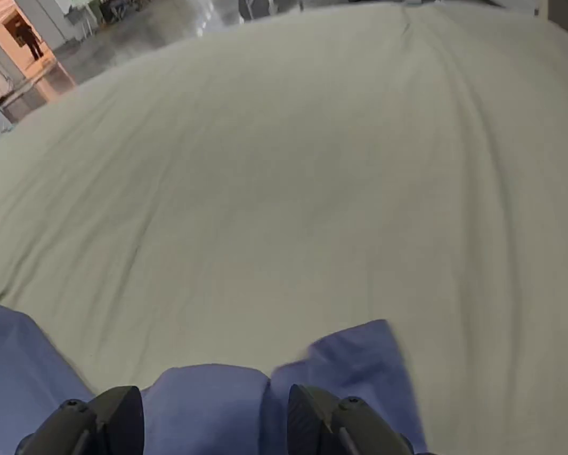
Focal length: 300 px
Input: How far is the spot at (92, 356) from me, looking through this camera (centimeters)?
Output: It's about 19.2 centimeters away.
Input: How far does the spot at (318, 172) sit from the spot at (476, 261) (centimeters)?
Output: About 14.8 centimeters.
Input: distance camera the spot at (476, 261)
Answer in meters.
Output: Estimated at 0.193 meters.
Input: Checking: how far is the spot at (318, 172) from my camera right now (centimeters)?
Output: 26.9 centimeters.
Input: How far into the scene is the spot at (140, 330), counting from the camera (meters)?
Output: That's 0.201 meters.
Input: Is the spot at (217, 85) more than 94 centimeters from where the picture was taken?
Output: no
